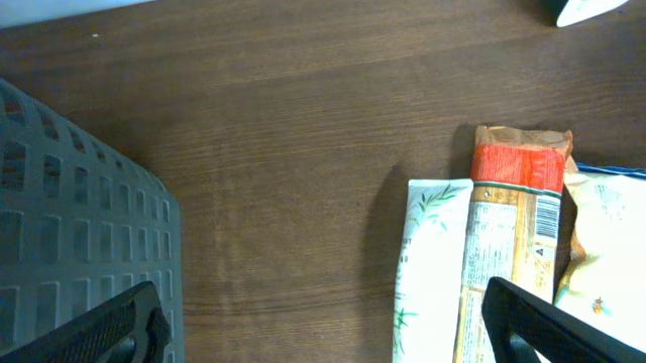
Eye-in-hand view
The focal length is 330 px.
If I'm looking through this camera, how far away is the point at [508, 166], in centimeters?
It's roughly 31.6 centimeters from the lens.
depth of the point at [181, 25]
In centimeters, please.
Close to 43.9 centimeters.
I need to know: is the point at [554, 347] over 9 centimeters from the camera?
nope
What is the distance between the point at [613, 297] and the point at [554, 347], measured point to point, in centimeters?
They're about 34.7 centimeters apart.
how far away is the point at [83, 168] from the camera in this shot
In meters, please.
Close to 0.218 meters.
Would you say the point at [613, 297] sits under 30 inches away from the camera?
yep
